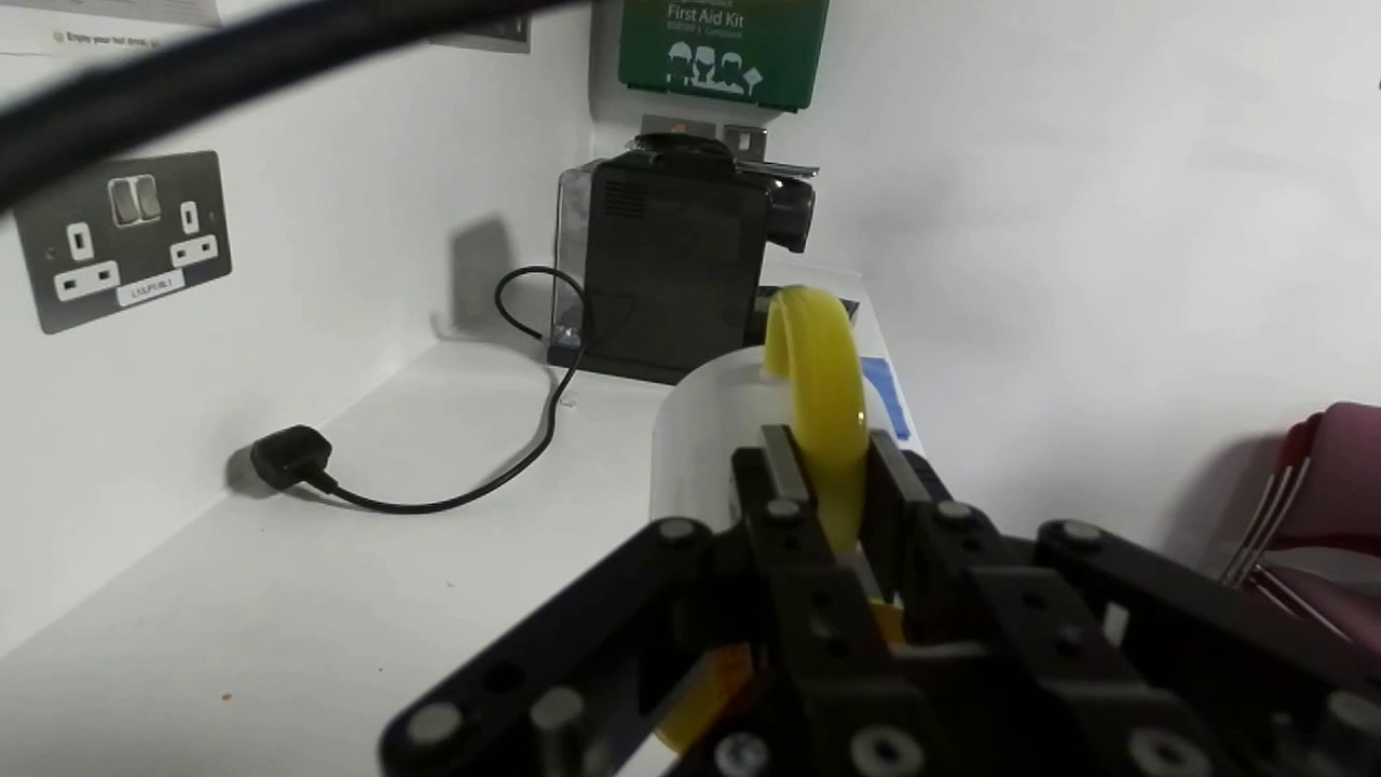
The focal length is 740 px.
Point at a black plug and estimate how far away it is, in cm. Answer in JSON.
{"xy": [289, 454], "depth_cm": 55.3}
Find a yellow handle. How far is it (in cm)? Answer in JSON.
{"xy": [812, 354], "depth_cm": 16.2}
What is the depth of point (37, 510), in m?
0.41
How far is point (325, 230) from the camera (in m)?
0.64
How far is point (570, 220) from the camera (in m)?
0.81
